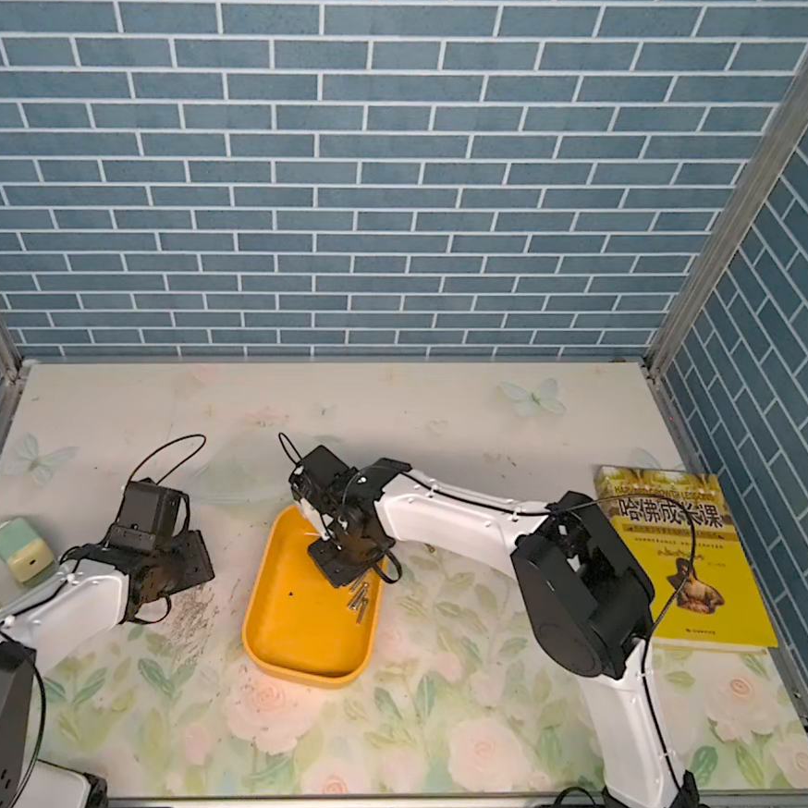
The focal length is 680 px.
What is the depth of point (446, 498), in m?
0.653
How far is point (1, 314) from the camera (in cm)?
118.1
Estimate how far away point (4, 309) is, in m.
1.184
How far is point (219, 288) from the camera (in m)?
1.151
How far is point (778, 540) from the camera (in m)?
0.963
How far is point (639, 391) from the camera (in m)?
1.213
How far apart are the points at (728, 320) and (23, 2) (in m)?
1.096
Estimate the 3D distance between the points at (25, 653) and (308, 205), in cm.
76.2
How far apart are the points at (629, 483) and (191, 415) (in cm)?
70.5
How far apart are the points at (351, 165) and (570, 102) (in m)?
0.303
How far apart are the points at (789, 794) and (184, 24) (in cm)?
118.0
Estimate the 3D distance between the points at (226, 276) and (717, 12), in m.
0.752
